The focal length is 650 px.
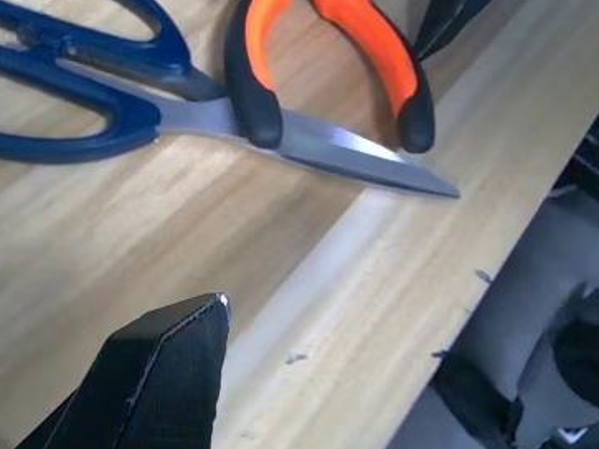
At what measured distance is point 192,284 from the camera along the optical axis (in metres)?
0.190

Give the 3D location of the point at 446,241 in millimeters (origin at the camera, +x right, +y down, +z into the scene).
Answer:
(50, 6, 218)

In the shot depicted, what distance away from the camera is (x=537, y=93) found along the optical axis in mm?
256

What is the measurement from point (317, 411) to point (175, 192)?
0.078 m

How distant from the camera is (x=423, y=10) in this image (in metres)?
0.260

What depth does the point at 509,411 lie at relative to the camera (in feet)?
2.579

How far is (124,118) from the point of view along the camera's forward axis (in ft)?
0.673

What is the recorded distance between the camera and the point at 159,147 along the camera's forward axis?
0.685 feet

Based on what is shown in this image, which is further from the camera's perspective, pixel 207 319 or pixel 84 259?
pixel 84 259

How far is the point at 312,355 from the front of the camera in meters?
0.191

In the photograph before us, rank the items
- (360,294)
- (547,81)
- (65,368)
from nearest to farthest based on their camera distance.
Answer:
(65,368), (360,294), (547,81)

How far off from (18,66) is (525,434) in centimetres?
70.7

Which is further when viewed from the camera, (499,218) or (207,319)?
(499,218)

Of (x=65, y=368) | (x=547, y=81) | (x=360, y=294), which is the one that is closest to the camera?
(x=65, y=368)

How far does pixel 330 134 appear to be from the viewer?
218 millimetres

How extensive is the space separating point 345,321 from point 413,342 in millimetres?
23

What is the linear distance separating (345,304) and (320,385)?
0.026 m

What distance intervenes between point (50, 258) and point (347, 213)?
8.9cm

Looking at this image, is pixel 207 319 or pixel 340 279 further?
pixel 340 279

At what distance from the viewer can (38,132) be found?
202 mm

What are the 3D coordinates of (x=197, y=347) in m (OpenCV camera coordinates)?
(-0.014, 0.017, 0.091)

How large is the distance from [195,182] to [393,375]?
85 mm

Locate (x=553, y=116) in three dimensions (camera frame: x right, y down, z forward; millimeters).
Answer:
(101, -43, 254)
